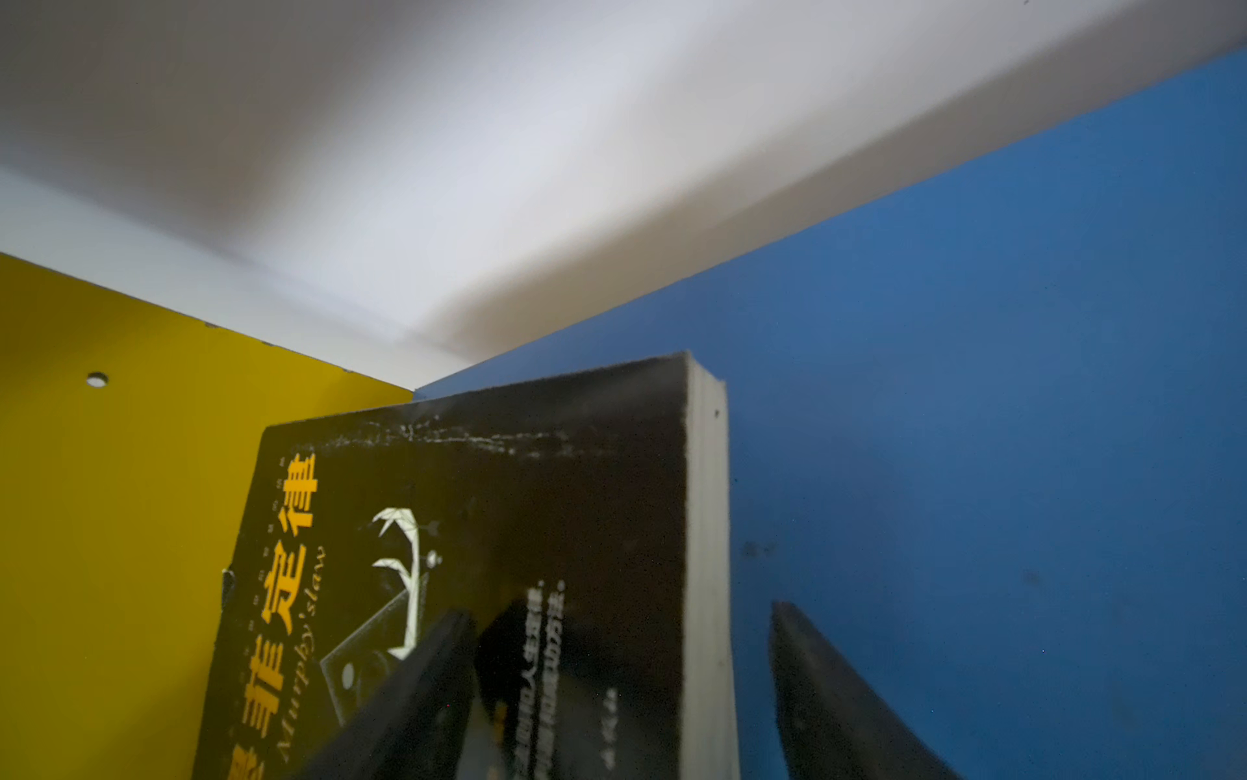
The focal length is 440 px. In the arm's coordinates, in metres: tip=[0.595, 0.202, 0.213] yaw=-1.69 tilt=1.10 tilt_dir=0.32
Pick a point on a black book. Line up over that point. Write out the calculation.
Black book: pixel (526, 507)
Spot straight below the gripper: (610, 630)
Offset right in the picture ≈ -0.009 m
Offset up in the picture ≈ 0.022 m
Picture right, in the arm's axes = (cos(yaw), sin(yaw)) = (cos(-1.69), sin(-1.69)) = (-0.119, -0.993)
Picture up, in the arm's axes = (-sin(yaw), cos(yaw)) = (0.993, -0.119)
Move = offset right × picture right + offset up × picture up = -0.009 × (-0.119, -0.993) + 0.022 × (0.993, -0.119) = (0.023, 0.006) m
Goal = tip + move = (0.595, 0.202) + (0.023, 0.006) = (0.618, 0.208) m
Distance to move = √(0.023² + 0.006²) = 0.024 m
Lined up before moving (within 0.02 m)? 0.024 ≥ 0.02, so no
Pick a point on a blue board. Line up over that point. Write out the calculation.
Blue board: pixel (981, 353)
Spot straight below the gripper: (610, 630)
Offset right in the picture ≈ 0.080 m
Offset up in the picture ≈ 0.058 m
Picture right, in the arm's axes = (cos(yaw), sin(yaw)) = (cos(-1.69), sin(-1.69)) = (-0.119, -0.993)
Picture up, in the arm's axes = (-sin(yaw), cos(yaw)) = (0.993, -0.119)
Move = offset right × picture right + offset up × picture up = 0.080 × (-0.119, -0.993) + 0.058 × (0.993, -0.119) = (0.048, -0.086) m
Goal = tip + move = (0.595, 0.202) + (0.048, -0.086) = (0.643, 0.116) m
Distance to move = √(0.048² + (-0.086)²) = 0.098 m
Lined up before moving (within 0.02 m)? 0.098 ≥ 0.02, so no
